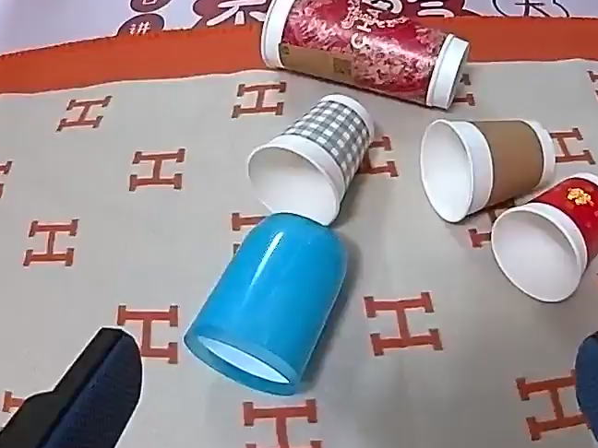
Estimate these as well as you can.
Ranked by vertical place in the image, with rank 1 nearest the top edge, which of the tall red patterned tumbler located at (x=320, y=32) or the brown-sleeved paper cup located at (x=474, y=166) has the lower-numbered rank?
the tall red patterned tumbler
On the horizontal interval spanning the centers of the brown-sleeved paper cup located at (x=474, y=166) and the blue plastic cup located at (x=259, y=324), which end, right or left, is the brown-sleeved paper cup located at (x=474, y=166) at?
right
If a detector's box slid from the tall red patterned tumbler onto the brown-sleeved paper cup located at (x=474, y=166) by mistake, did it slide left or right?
right
